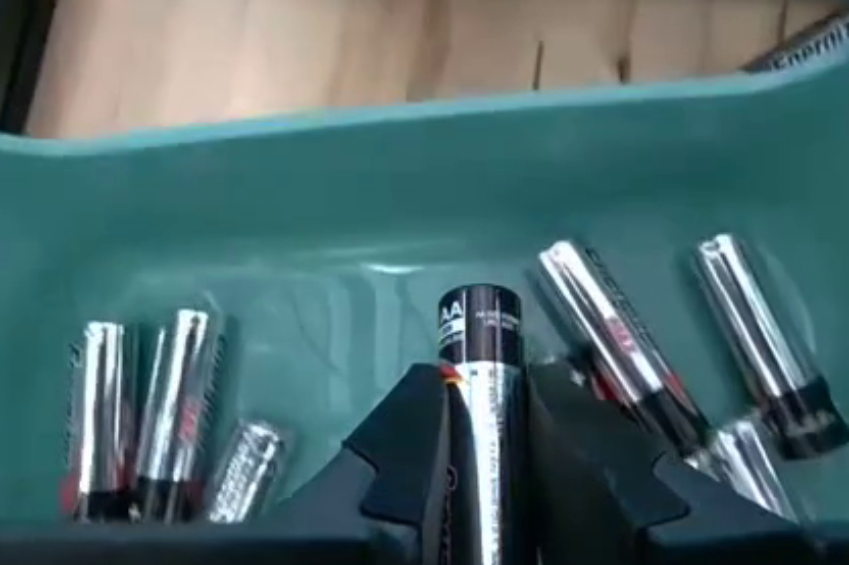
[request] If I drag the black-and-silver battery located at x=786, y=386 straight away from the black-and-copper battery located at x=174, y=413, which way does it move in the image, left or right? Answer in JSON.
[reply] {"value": "right"}
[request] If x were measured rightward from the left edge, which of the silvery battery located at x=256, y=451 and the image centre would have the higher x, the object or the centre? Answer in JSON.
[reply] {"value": "the centre"}
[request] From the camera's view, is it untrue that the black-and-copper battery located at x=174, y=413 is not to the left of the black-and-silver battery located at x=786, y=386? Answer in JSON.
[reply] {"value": "yes"}
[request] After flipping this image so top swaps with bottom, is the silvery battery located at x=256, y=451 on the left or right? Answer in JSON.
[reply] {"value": "left"}
